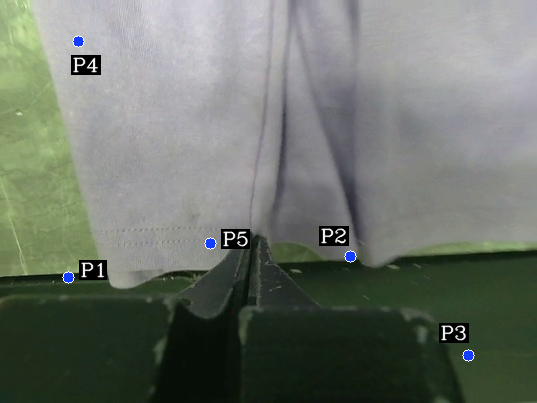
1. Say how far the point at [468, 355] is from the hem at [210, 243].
A straight line from the point at [468, 355] to the hem at [210, 243] would be 175 millimeters long.
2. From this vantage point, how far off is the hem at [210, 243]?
The estimated depth of the hem at [210, 243] from the camera is 155 millimeters.
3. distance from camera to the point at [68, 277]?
Looking through the camera, the point at [68, 277] is about 169 millimeters away.
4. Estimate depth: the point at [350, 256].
The distance from the camera to the point at [350, 256] is 153 millimeters.
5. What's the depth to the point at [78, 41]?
The point at [78, 41] sits 123 millimeters from the camera.
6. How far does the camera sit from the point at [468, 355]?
The point at [468, 355] has a depth from the camera of 201 millimeters.
